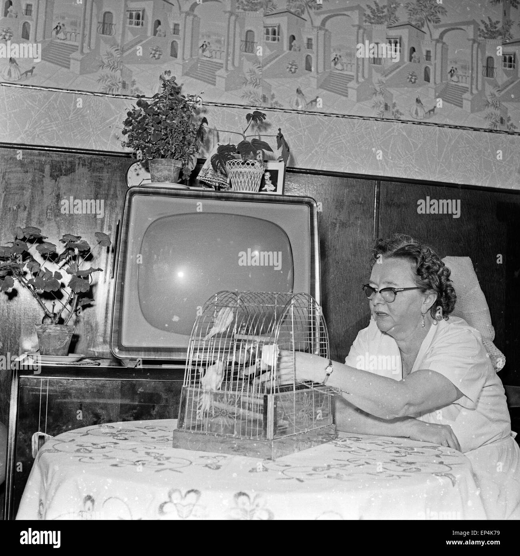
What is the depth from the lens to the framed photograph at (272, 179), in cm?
271.1
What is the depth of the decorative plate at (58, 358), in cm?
240.8
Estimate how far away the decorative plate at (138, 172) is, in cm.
282.8
